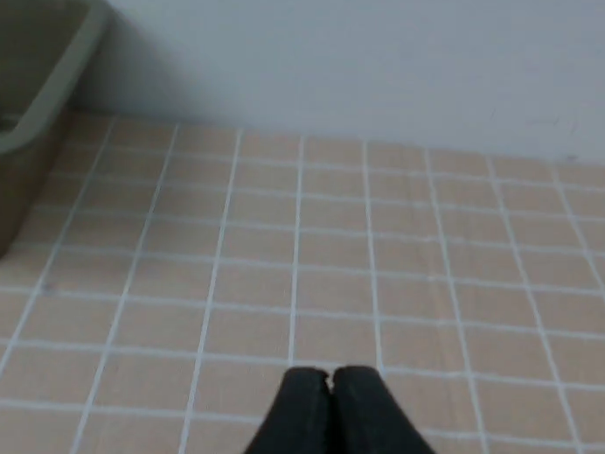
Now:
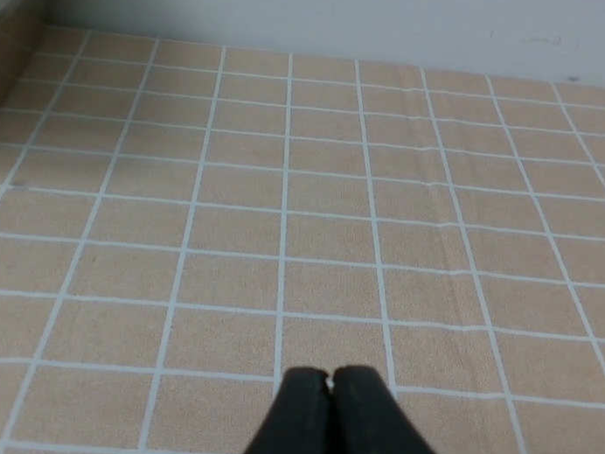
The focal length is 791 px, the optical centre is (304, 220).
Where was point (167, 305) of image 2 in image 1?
[184, 415]
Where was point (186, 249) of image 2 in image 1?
[202, 354]
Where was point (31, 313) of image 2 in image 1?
[61, 426]
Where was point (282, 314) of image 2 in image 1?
hidden
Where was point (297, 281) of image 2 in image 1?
hidden
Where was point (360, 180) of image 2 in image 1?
[365, 275]
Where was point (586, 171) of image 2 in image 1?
[579, 260]
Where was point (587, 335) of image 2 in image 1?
[573, 440]
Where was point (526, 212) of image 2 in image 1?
[521, 307]
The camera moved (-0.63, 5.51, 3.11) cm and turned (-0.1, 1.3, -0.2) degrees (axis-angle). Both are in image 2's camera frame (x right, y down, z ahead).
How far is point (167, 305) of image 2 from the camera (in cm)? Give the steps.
In image 1: (184, 415)
Lens distortion: small
Corrected for the turn = (184, 415) rotated by (0.1, -1.3, 0.2) degrees = (165, 414)
Disparity in y = 414 - 305 = 109 px
Pixels from centre = 414 - 220 = 194 px
Depth = (focal length · move down - pixels from centre · move ahead) / disparity = (791 · 5.51 - 194 · 3.11) / 109 = (4358.41 - 603.34) / 109 = 3755.07 / 109 = 34.5 cm
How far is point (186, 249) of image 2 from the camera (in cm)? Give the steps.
In image 1: (202, 354)
Lens distortion: small
Corrected for the turn = (202, 354) rotated by (0.1, -1.3, 0.2) degrees = (183, 353)
Disparity in y = 353 - 249 = 104 px
Pixels from centre = 353 - 220 = 133 px
Depth = (focal length · move down - pixels from centre · move ahead) / disparity = (791 · 5.51 - 133 · 3.11) / 104 = (4358.41 - 413.63) / 104 = 3944.78 / 104 = 37.9 cm
